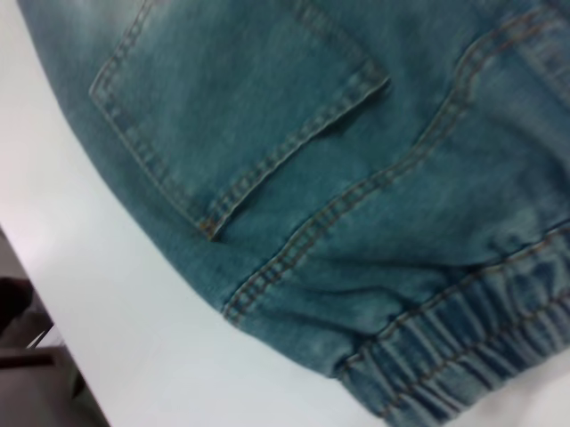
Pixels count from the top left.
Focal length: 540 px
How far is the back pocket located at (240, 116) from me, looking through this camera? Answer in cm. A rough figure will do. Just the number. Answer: 27
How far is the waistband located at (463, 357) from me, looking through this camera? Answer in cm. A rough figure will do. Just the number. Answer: 22
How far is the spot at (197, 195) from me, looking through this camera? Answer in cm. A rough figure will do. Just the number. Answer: 27
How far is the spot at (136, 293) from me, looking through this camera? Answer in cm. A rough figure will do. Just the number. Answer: 28
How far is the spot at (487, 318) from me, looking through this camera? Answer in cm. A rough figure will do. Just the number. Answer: 22
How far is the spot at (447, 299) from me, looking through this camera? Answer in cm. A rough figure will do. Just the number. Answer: 23
